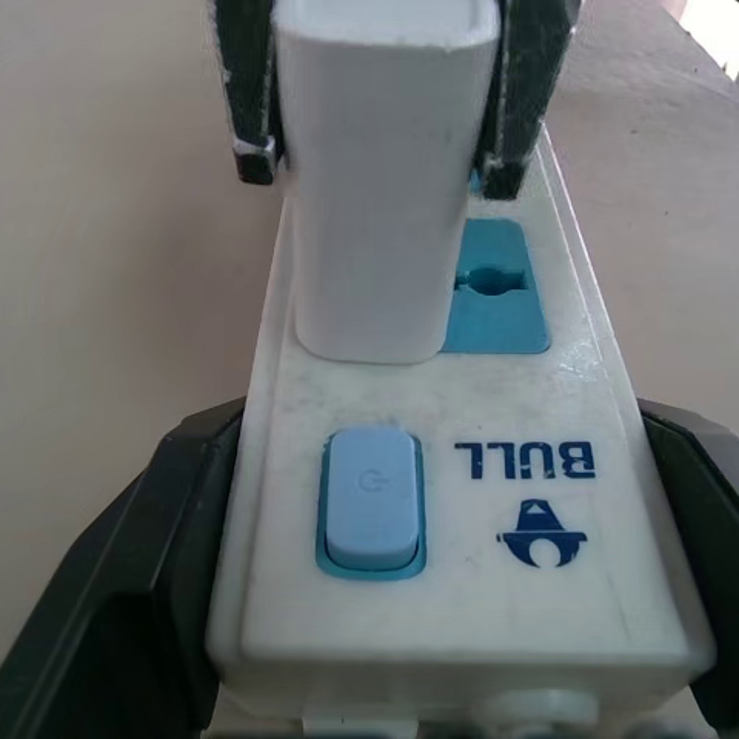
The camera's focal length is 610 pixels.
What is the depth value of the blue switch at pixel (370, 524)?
It's roughly 7.4 cm from the lens.
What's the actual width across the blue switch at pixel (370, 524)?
Looks like 1.3 cm.
